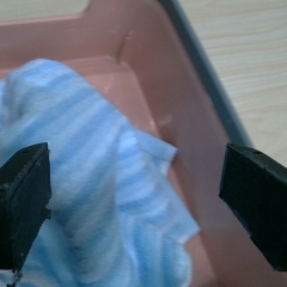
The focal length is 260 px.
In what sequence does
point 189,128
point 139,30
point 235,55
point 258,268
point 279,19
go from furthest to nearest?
point 279,19
point 235,55
point 139,30
point 189,128
point 258,268

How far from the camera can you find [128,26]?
22.6 centimetres

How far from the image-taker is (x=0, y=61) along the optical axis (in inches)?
8.34

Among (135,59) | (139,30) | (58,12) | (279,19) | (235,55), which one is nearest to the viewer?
(139,30)

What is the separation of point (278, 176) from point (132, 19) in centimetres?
18.9

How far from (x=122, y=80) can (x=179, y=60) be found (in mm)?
81

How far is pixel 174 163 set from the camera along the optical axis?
23.0cm

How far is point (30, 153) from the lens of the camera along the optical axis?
0.08 metres

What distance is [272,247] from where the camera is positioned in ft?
0.26

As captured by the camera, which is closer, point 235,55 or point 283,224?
point 283,224

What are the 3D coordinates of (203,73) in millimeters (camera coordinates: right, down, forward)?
(40, -47, 179)

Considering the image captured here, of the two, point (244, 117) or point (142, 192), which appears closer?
point (142, 192)

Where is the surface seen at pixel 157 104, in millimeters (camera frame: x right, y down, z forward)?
(12, -35, 235)

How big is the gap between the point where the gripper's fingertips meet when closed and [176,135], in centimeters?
11.2

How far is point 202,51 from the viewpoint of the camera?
18.2 cm

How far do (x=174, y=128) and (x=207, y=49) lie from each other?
5.58 inches

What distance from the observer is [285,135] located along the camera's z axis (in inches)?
11.48

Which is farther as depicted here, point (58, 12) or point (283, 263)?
point (58, 12)

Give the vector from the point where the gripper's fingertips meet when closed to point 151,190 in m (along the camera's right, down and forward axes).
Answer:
(0.008, 0.028, 0.076)

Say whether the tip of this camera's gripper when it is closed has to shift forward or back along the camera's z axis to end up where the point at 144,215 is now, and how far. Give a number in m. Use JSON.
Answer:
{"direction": "forward", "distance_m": 0.073}

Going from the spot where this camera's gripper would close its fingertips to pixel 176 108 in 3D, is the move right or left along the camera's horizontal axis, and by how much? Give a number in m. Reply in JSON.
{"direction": "right", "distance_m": 0.028}

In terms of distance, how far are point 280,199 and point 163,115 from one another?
0.533ft

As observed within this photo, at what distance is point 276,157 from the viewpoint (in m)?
0.28

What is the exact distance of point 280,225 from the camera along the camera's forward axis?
7.5 centimetres

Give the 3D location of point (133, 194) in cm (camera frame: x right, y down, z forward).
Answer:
(-0.8, 3.6, 18.4)

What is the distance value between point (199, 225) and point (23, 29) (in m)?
0.21

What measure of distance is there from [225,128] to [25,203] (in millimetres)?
134
